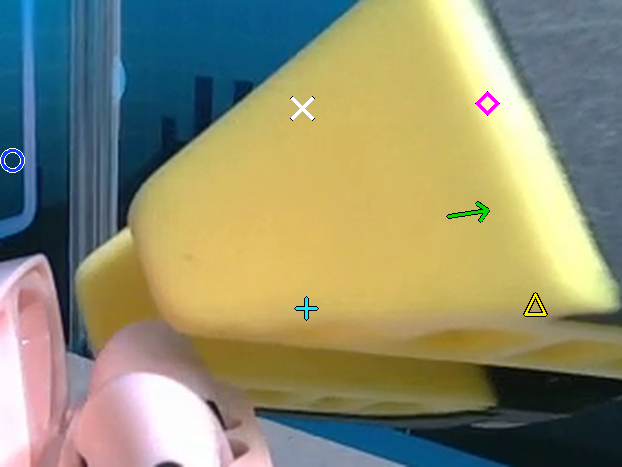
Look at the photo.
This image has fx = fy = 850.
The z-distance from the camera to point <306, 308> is 3 in.
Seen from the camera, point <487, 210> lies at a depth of 3 in.
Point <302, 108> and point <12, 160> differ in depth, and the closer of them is point <302, 108>.
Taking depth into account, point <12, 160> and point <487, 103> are 31 in apart.
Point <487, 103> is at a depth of 3 in.
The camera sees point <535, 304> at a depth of 3 in.
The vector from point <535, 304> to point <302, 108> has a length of 1 in.
